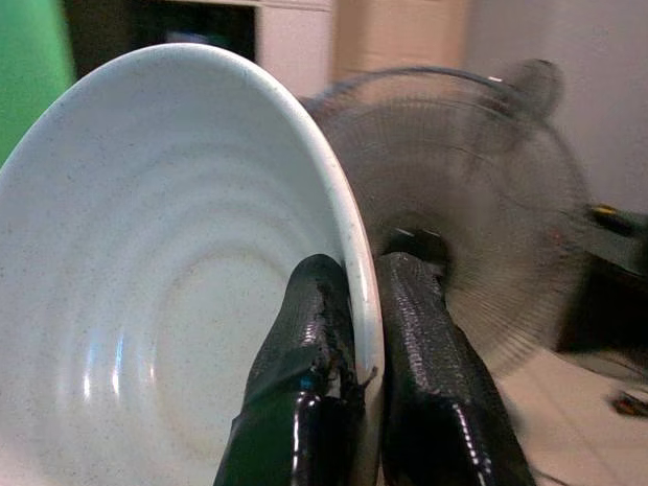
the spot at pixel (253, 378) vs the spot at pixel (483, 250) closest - the spot at pixel (253, 378)
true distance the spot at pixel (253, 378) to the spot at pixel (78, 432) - 11.2 cm
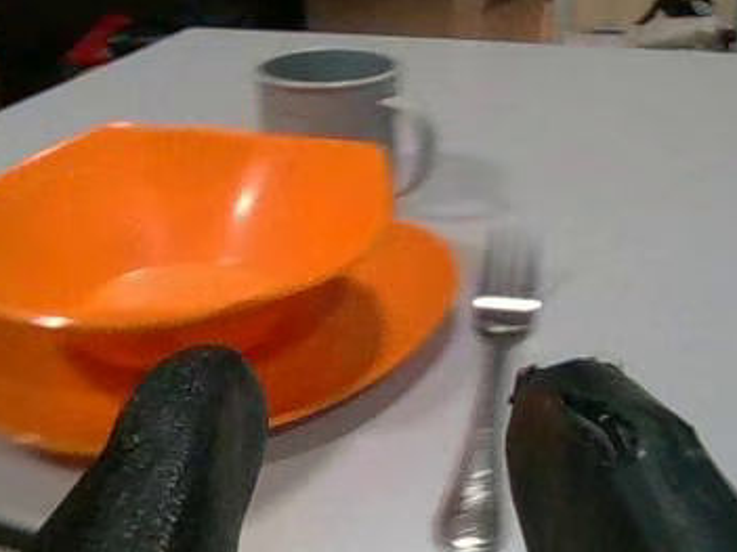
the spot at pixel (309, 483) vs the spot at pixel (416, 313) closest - the spot at pixel (309, 483)
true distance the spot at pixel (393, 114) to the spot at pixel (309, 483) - 23.0 cm
